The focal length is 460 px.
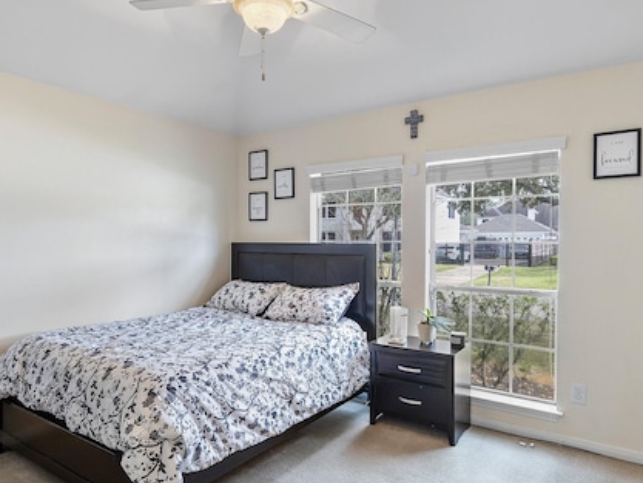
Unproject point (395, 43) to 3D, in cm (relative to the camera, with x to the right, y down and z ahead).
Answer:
(49, -133, 315)

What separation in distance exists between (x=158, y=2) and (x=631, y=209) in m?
2.89

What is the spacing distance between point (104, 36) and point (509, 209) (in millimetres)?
3015

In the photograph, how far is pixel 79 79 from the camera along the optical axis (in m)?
3.18

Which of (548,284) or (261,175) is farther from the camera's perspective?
(261,175)

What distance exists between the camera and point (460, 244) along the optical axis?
12.0 feet

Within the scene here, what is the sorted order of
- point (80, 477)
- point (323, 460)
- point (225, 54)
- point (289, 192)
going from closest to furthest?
point (80, 477)
point (323, 460)
point (225, 54)
point (289, 192)

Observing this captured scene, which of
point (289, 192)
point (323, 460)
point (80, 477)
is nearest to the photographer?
point (80, 477)

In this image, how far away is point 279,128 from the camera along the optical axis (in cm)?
441

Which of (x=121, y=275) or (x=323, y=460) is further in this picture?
(x=121, y=275)

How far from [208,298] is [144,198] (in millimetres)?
1212

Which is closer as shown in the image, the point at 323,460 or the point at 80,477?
the point at 80,477

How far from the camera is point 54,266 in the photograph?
10.3 feet

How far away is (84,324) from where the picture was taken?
3.31m

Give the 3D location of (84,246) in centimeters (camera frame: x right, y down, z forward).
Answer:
(-179, 4, 334)

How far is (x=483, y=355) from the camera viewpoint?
3577 mm

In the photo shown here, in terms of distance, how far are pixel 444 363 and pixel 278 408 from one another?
3.93ft

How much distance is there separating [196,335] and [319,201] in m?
1.81

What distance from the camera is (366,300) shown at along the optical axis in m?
3.83

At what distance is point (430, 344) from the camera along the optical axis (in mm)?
3353

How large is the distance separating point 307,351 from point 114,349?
1179mm

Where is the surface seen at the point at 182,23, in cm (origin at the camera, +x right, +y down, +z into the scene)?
(-94, -146, 304)

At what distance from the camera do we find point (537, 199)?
333 centimetres
